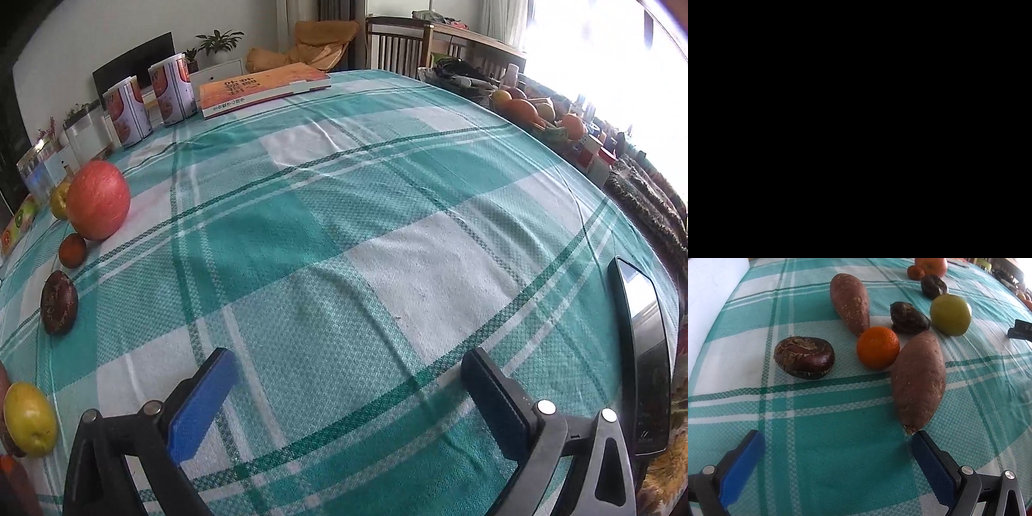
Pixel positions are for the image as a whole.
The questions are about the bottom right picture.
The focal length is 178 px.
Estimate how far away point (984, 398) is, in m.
0.122
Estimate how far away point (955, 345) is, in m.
0.161
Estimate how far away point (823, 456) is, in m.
0.105
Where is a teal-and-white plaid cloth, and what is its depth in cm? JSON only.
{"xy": [826, 435], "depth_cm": 11.2}
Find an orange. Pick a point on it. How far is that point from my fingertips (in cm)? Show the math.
Where the fingertips would meet: pixel (835, 427), depth: about 13.1 cm
Orange: pixel (878, 347), depth: about 12.5 cm
Ahead = object depth - fingertip depth = 12.5 - 13.1 = -0.6 cm
Right of the fingertips: about 3.1 cm
Down from the fingertips: about -5.9 cm
Total distance = sqrt(ahead^2 + right^2 + down^2) = sqrt((-0.6)^2 + 3.1^2 + (-5.9)^2) = 6.7 cm
